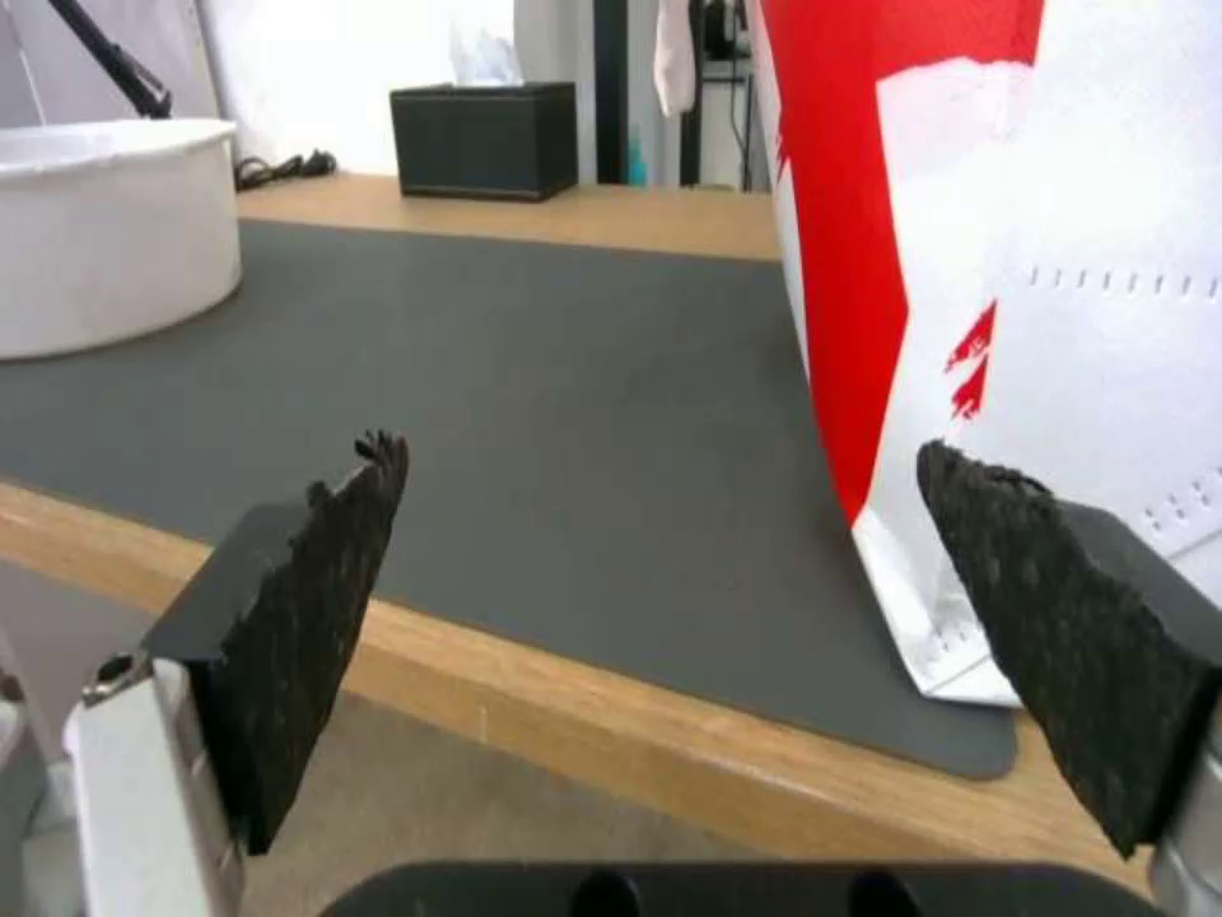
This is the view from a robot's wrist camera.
**Can you tell how far the black tissue box at column 469, row 142 is from the camera? Answer in a sentence.**
The depth of the black tissue box at column 469, row 142 is 74.7 cm.

**What is the longest dimension of the black tissue box at column 469, row 142? Answer in a sentence.**
Physically, the black tissue box at column 469, row 142 is about 22.8 cm in length.

